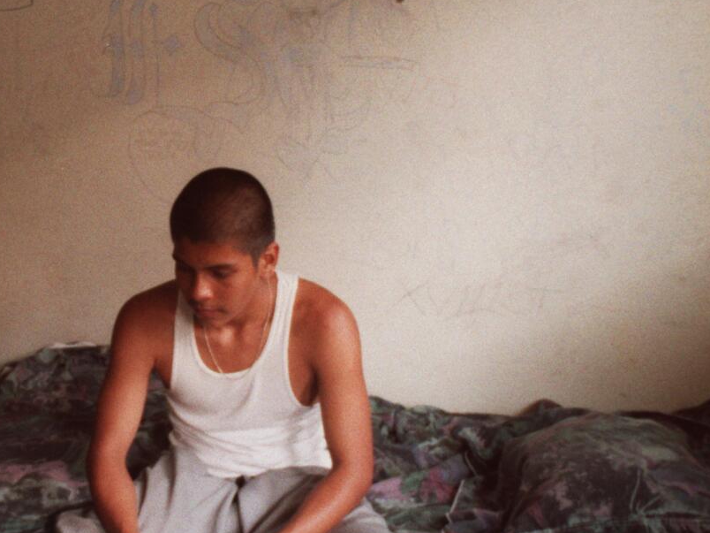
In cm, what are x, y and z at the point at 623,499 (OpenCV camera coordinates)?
(50, 45, 179)

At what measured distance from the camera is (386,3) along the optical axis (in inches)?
92.0

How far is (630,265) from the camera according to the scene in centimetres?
242

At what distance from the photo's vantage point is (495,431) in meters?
2.36

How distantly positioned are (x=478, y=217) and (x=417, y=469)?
69 cm

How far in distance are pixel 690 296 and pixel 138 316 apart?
4.67 ft

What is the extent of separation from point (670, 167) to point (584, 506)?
942 millimetres

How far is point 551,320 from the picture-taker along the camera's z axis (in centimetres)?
247

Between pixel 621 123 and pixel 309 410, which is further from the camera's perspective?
pixel 621 123

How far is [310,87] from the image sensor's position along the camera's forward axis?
2.39 meters

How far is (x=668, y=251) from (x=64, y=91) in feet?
5.44

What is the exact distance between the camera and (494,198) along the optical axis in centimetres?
242

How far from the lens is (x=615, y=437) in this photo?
6.59ft

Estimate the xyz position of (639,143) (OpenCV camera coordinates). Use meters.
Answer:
(0.66, -0.29, 2.35)

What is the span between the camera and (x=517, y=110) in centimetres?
237

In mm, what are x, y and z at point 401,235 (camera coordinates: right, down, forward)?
(110, -77, 2460)

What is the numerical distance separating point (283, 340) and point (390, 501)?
1.69ft

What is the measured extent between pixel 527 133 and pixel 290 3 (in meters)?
0.69

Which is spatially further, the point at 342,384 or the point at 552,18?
the point at 552,18

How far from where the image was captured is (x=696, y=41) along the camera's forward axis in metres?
2.29
